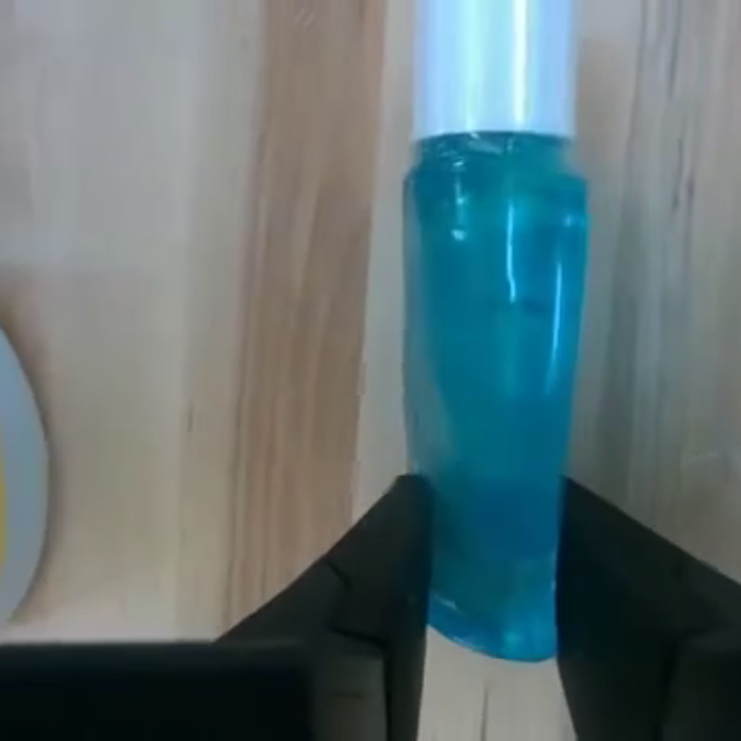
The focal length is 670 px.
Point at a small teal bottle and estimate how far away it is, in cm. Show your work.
Position in the image: (492, 188)
Opposite edges: (406, 330), (577, 330)
Span in the image = 577 − 406 = 171 px
Real span ≈ 2.2 cm
Distance from the camera = focal length × real span / span in the image = 670 × 2.2 / 171 = 8.6 cm
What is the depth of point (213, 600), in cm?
12.9
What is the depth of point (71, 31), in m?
0.129
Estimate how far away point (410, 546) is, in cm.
7.9
